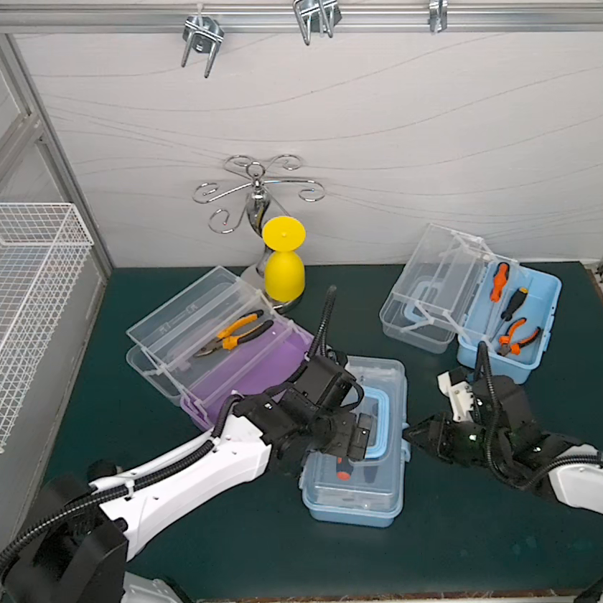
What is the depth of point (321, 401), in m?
0.65
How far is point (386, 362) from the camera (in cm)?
94.6
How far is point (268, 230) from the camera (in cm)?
92.2
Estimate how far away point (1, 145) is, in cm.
86.9
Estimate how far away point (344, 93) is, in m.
0.94
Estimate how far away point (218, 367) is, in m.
0.97
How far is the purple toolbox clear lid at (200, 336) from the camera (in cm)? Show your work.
Actual size: about 26.5 cm
Endpoints: (146, 381), (255, 290)
Size in the image = sqrt((255 - 146)^2 + (381 - 290)^2) = 142 px
Focal length: about 520 px
Distance = focal length * actual size / size in the image = 520 * 26.5 / 142 = 97.0 cm
